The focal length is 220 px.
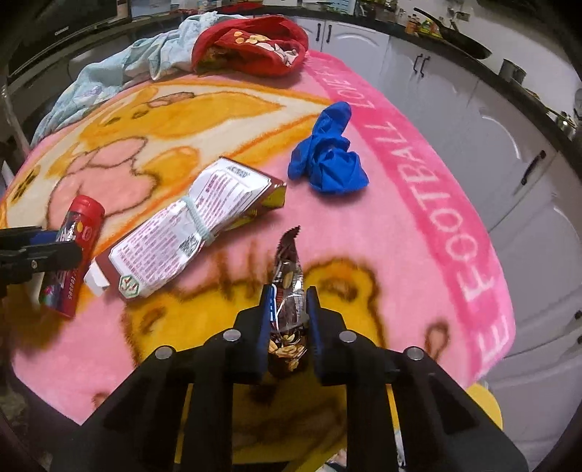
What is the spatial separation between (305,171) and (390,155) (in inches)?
4.23

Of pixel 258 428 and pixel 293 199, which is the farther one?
pixel 293 199

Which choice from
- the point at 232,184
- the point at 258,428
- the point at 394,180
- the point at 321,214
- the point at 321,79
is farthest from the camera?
the point at 321,79

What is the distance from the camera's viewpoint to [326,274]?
131 mm

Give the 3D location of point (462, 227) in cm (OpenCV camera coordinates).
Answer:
(16.4, -1.1, 16.4)

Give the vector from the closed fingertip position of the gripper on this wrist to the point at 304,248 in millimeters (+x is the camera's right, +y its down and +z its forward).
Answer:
(8, -30, 11)

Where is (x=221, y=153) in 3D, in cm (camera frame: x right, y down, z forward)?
(-6.1, -7.7, 18.5)

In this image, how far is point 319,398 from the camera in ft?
0.303

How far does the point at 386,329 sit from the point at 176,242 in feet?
0.428

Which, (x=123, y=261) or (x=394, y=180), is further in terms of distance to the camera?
(x=394, y=180)

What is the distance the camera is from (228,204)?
12.0cm

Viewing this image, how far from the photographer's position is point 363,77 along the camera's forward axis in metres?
1.108

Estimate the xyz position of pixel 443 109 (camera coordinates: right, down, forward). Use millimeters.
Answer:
(630, -526, 632)

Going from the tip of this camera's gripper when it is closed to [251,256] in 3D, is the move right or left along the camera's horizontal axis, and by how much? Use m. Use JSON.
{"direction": "left", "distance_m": 0.024}

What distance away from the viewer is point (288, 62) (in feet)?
0.821

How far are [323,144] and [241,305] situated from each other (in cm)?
12.5

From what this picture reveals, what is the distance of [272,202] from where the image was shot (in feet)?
0.443

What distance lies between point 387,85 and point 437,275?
1.418 meters

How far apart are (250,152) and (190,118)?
111 mm

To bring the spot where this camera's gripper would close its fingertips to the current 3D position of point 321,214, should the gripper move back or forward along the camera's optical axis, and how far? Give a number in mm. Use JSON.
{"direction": "forward", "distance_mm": 26}

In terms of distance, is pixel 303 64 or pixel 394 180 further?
pixel 303 64

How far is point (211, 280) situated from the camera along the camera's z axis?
12.3 centimetres

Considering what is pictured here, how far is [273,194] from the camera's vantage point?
0.428 feet

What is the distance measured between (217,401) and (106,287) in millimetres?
100

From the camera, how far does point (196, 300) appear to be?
11.6 centimetres

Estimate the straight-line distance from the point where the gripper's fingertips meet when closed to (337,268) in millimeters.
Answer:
34

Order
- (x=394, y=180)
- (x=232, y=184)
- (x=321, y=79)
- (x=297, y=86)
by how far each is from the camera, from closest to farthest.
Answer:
1. (x=232, y=184)
2. (x=394, y=180)
3. (x=297, y=86)
4. (x=321, y=79)
